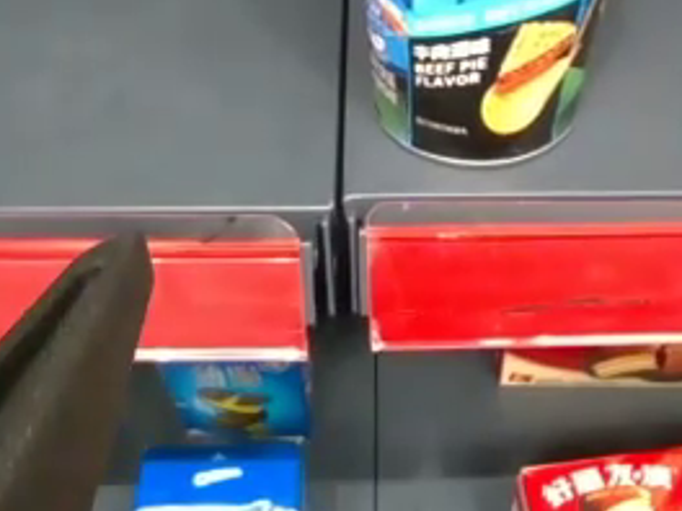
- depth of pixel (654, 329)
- 9.9 inches
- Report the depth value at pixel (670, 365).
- 23.9 inches
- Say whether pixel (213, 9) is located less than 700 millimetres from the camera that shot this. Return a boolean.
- true
